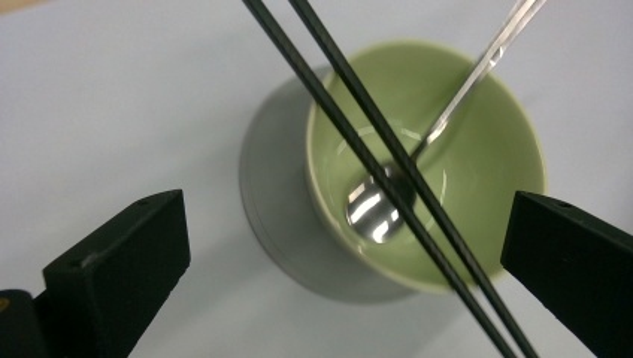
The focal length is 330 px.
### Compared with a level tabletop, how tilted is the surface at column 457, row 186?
57 deg

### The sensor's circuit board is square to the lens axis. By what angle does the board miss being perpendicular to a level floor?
70 deg

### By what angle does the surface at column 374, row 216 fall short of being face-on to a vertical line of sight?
22 deg

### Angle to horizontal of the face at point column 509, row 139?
77 deg

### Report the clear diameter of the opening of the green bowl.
11.5cm

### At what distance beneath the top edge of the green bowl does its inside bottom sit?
5.5cm

